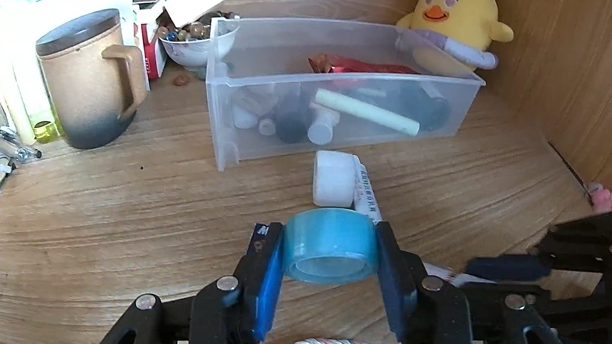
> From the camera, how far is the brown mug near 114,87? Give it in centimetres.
18.3 cm.
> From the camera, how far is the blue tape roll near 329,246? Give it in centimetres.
9.4 cm.
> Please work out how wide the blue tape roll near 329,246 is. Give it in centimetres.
3.5 cm.
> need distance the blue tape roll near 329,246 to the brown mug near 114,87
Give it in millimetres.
226 mm.
